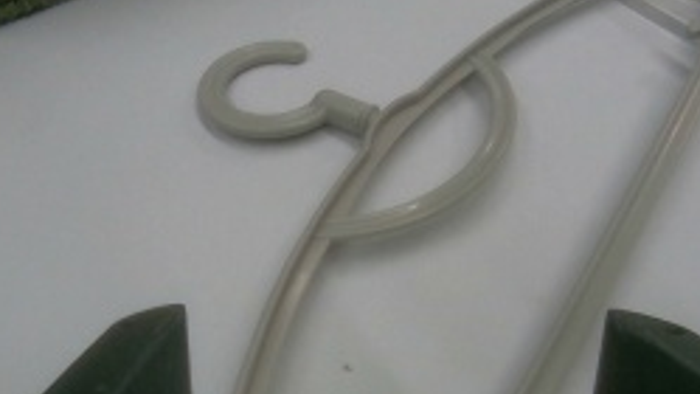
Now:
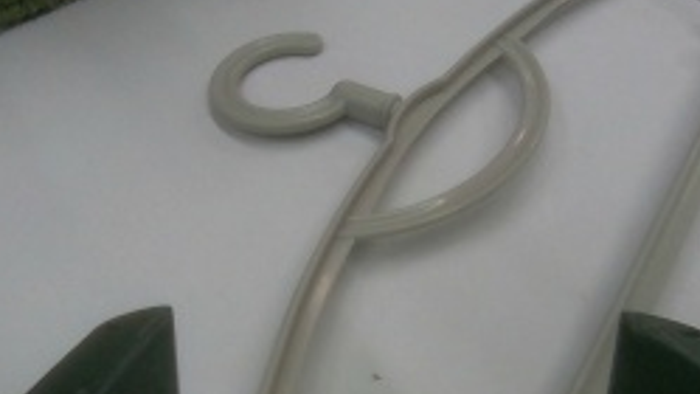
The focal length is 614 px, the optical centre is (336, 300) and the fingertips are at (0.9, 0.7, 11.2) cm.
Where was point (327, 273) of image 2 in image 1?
[304, 271]
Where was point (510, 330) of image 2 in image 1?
[471, 327]
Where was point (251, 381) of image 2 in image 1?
[231, 370]
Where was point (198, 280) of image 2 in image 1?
[185, 276]
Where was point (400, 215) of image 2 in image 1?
[375, 218]
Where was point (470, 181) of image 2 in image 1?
[441, 188]
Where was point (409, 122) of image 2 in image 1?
[385, 131]
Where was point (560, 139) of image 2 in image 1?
[526, 149]
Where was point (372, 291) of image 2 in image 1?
[346, 288]
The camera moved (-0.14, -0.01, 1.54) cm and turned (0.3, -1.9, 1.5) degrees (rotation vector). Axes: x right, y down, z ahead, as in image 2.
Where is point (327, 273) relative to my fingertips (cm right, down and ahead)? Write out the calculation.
In image 1: (304, 271)
Lens distortion: small
Without the rotation = (304, 271) rotated by (-0.3, 1.9, -1.5) degrees = (324, 275)
Shift in x = 324 − 327 = -3 px, too small to triangulate
Estimated depth ≈ 19.7 cm
Right of the camera = (x − centre x) × depth ÷ focal length = (327 − 336) × 19.7 ÷ 614 = -0.3 cm
Down from the camera = (y − centre y) × depth ÷ focal length = (273 − 300) × 19.7 ÷ 614 = -0.9 cm
Offset = (right, down, depth) − fingertips = (-0.3, -0.9, 19.7) − (0.9, 0.7, 11.2) = (-1.2, -1.6, 8.5) cm
Between the fingers? no
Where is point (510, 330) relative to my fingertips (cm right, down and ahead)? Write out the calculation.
In image 1: (471, 327)
Lens distortion: small
Without the rotation = (471, 327) rotated by (-0.3, 1.9, -1.5) degrees = (493, 327)
Shift in x = 493 − 510 = -17 px
Pixels from centre = 493 − 336 = 157 px
Depth = (focal length × move right − pixels from centre × move ahead) ÷ shift = (614 × (-0.14) − 157 × 1.54) ÷ (-17) = (-85.96 − 241.78) ÷ (-17) = -327.74 ÷ (-17) = 19.3 cm
Right of the camera = (x − centre x) × depth ÷ focal length = (510 − 336) × 19.3 ÷ 614 = 5.5 cm
Down from the camera = (y − centre y) × depth ÷ focal length = (330 − 300) × 19.3 ÷ 614 = 0.9 cm
Offset = (right, down, depth) − fingertips = (5.5, 0.9, 19.3) − (0.9, 0.7, 11.2) = (4.6, 0.2, 8.1) cm
Between the fingers? no
